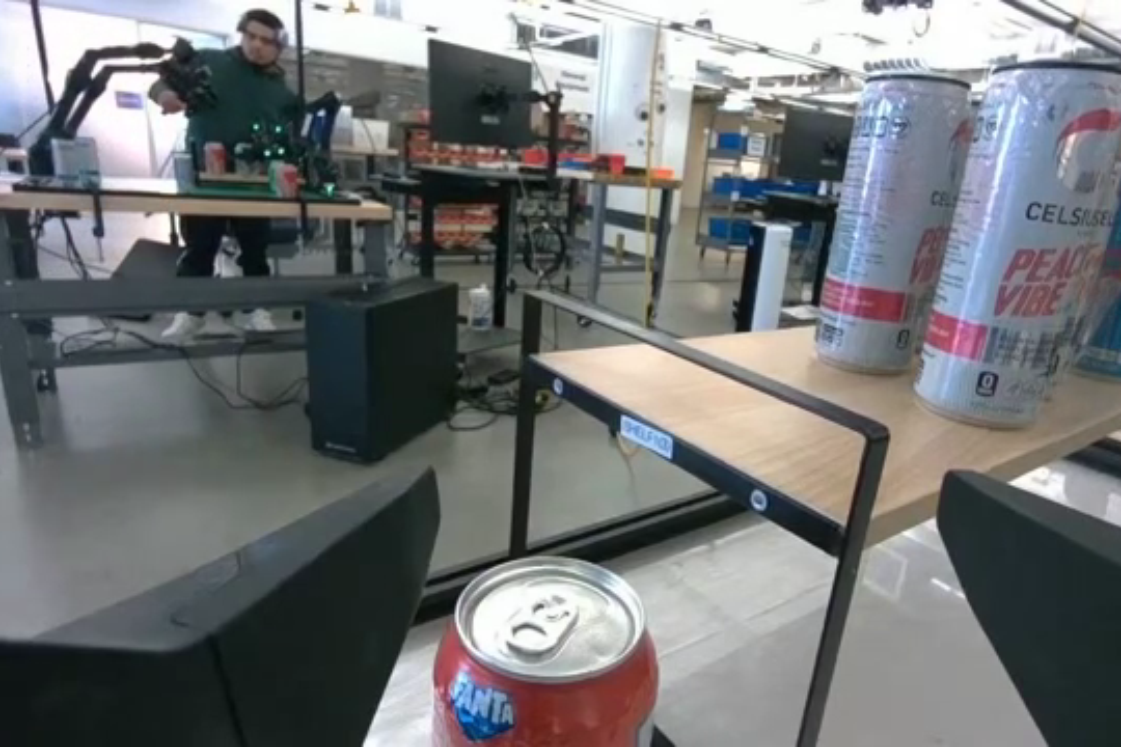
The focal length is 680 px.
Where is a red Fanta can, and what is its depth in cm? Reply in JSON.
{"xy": [538, 654], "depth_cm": 17.7}
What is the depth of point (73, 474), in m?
2.070
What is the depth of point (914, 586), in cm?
46.0
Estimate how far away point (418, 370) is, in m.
2.552
